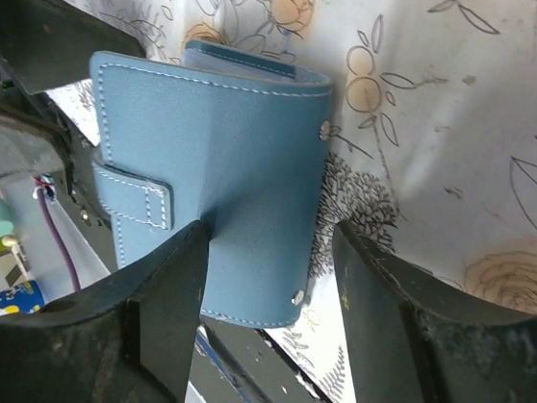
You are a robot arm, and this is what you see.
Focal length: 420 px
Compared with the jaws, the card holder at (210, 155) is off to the left.
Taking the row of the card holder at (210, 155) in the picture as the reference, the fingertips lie below it.
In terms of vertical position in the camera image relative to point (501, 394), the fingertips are further up.
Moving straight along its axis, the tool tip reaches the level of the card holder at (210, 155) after 1.0 centimeters.
